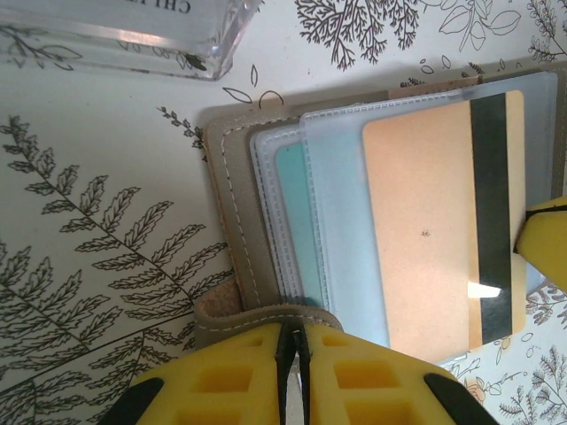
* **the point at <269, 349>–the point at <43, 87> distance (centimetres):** 7
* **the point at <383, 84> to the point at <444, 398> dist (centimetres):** 9
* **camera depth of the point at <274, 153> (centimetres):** 8
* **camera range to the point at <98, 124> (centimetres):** 7
